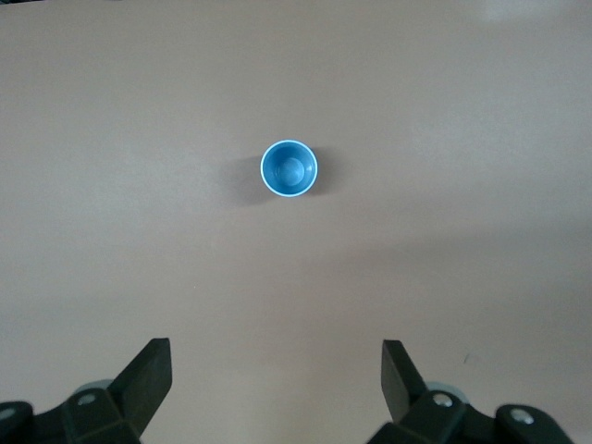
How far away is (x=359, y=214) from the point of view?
0.60 m

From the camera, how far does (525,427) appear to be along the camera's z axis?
0.302ft

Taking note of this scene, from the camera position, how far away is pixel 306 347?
62.6 centimetres

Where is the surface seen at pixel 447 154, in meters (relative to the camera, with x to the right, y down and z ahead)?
(0.247, -0.120, 0.595)

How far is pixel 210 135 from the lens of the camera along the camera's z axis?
23.00 inches

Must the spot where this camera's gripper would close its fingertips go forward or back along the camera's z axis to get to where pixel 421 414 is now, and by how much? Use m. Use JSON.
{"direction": "back", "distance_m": 0.063}

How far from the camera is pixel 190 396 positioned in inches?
24.85

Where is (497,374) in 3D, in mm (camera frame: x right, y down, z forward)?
(357, 266, 639)

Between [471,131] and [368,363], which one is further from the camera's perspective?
[368,363]

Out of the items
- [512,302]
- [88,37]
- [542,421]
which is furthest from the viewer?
[512,302]

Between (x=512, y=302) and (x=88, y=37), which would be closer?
(x=88, y=37)

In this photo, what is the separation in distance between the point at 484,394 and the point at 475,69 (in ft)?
1.85

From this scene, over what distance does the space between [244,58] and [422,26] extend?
0.29m

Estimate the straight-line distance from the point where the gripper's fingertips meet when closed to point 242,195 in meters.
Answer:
0.45

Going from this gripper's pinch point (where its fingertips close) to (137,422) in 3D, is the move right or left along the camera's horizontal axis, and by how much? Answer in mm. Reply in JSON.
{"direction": "left", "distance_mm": 45}

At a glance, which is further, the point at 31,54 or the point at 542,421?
the point at 31,54

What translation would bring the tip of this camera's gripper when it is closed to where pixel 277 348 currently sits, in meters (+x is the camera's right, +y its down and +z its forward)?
(-0.028, 0.151, 0.461)

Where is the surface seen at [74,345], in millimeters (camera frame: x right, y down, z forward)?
(-390, 208, 617)

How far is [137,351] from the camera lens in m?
0.62

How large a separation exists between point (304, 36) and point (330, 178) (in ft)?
0.75

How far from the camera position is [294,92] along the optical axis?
0.58 metres

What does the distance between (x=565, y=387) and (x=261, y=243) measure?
60.7 cm

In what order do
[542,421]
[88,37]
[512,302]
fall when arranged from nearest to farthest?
1. [542,421]
2. [88,37]
3. [512,302]

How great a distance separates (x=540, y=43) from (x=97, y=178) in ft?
2.48

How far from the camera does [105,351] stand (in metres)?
0.62

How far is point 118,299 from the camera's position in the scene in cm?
61.0

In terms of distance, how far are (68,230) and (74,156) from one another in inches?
4.86
